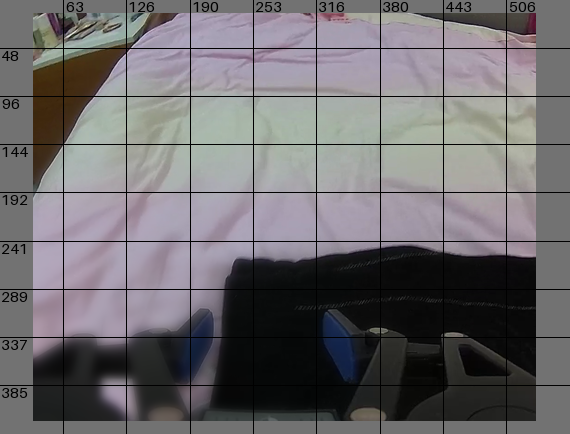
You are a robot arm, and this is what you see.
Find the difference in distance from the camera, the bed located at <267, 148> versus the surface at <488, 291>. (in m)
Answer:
0.17
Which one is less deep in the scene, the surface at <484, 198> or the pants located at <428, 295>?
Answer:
pants located at <428, 295>
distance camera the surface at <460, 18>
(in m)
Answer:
0.76
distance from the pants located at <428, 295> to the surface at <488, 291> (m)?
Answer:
0.07
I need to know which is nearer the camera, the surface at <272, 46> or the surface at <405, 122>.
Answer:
surface at <405, 122>
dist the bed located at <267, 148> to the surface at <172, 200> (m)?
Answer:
0.14
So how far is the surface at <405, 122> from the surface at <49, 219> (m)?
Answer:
0.49
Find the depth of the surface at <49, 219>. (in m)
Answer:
0.35
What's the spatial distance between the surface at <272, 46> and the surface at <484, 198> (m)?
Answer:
0.45
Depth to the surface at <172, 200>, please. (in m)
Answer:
0.39
